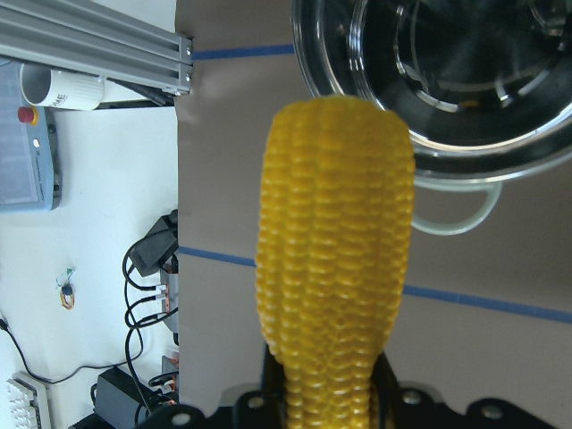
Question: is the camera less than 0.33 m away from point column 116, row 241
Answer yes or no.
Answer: No.

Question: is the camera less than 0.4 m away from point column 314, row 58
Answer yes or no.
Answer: Yes.

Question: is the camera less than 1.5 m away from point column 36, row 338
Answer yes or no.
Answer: Yes.

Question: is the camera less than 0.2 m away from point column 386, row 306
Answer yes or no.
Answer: Yes.

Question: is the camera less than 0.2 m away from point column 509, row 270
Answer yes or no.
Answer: No.

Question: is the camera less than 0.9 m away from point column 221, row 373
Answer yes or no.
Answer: Yes.

